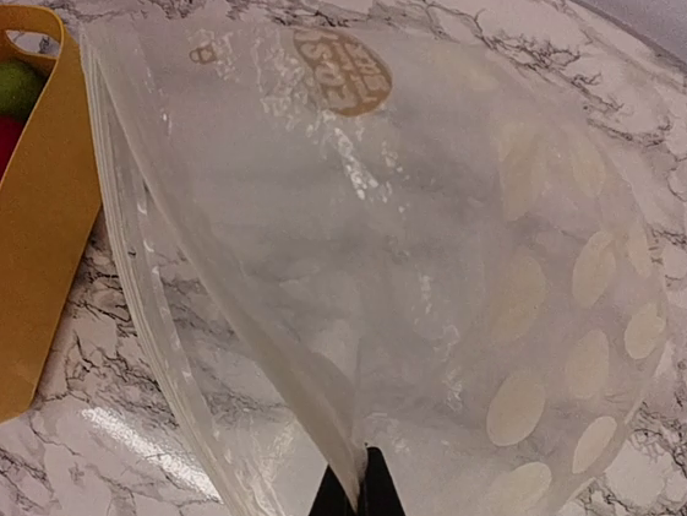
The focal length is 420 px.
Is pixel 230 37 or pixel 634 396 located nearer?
pixel 634 396

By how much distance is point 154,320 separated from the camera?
27.5 cm

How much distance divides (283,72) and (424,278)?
0.609ft

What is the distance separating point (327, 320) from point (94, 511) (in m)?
0.248

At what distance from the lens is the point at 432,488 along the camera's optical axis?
0.246 metres

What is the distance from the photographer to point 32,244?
21.1 cm

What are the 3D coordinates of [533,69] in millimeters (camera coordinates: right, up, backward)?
(153, 152, -294)

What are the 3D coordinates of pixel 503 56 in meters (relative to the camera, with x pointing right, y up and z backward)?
(0.129, 0.161, -0.296)

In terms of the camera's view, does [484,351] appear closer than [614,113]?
Yes

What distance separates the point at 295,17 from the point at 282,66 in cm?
5.2

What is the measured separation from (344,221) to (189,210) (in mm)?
111

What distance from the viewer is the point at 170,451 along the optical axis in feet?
0.857

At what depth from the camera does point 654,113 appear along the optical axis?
28.5 centimetres

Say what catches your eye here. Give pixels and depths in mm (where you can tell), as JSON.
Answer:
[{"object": "bag", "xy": [451, 248], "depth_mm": 272}, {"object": "zipper", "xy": [126, 199]}]

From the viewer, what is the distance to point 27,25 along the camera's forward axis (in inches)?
8.42

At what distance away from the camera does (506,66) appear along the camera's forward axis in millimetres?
294

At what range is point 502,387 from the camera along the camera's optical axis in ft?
0.838
